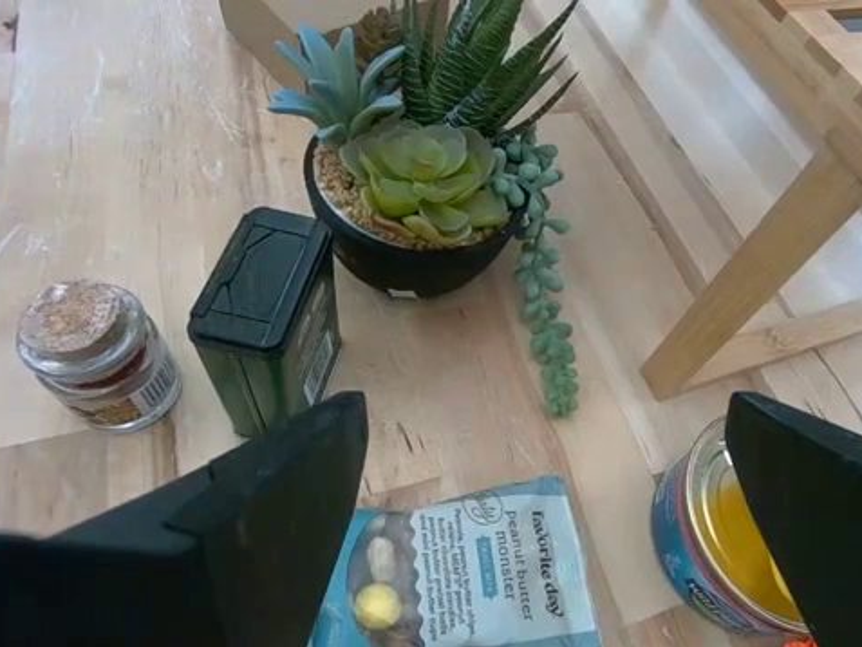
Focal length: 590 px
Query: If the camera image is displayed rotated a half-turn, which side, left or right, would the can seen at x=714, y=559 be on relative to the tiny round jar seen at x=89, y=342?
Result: Left.
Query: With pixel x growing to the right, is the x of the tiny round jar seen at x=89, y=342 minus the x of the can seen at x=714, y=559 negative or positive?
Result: Negative.
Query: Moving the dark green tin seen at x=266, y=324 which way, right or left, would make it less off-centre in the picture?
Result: Right.
